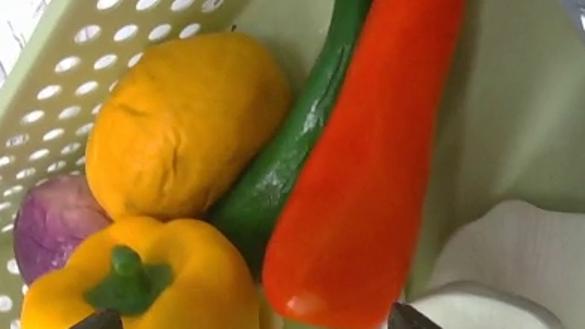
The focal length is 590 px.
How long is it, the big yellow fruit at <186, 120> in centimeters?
8 cm

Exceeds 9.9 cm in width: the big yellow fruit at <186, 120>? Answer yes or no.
no

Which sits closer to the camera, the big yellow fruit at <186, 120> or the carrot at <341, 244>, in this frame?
the carrot

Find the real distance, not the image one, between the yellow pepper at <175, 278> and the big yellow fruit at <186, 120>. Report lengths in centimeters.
5 cm

